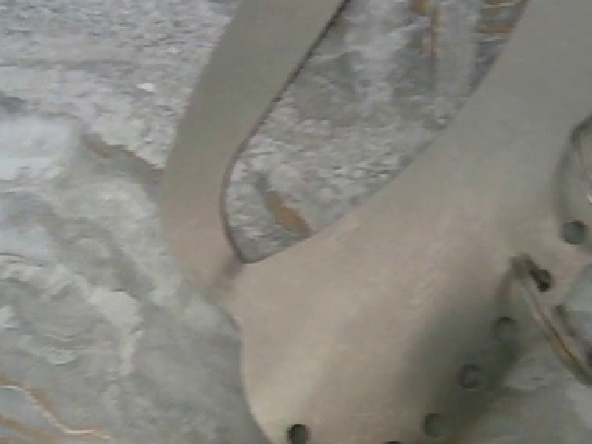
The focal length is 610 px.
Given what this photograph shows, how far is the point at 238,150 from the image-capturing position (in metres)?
0.124

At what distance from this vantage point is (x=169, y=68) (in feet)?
0.431

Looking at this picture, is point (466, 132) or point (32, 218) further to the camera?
point (32, 218)

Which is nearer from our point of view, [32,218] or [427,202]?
[427,202]

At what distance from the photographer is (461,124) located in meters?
0.114

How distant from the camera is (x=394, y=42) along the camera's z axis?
0.393 feet

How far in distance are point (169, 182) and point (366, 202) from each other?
0.134 ft

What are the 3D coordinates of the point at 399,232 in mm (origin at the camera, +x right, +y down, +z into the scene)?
(19, 2, 113)

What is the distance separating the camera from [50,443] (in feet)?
0.401

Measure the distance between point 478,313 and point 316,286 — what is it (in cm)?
3.0

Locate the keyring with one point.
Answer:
(561,327)

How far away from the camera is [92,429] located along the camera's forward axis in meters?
0.120

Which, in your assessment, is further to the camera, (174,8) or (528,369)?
(174,8)

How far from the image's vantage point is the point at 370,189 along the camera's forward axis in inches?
4.55

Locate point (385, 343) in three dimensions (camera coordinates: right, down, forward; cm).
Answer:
(1.6, 2.2, 10.9)

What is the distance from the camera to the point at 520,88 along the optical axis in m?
0.112

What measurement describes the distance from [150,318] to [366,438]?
49mm

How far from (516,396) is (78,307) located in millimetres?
88
